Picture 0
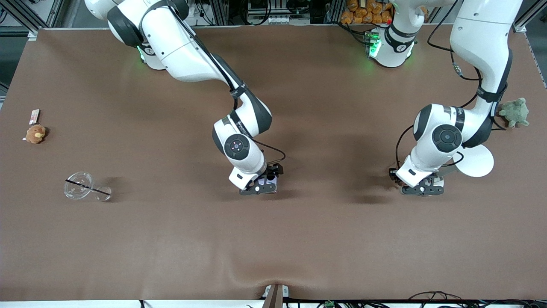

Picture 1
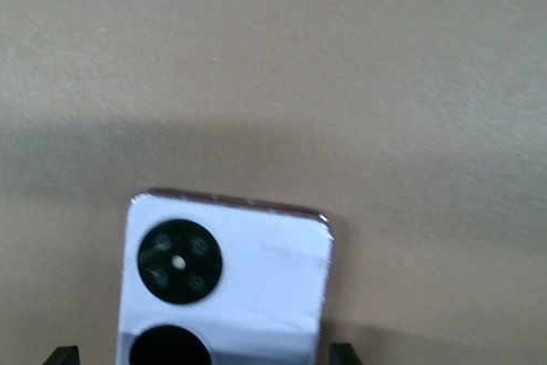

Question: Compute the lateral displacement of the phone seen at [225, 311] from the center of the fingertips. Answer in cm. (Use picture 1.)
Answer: Maybe 0.8 cm right.

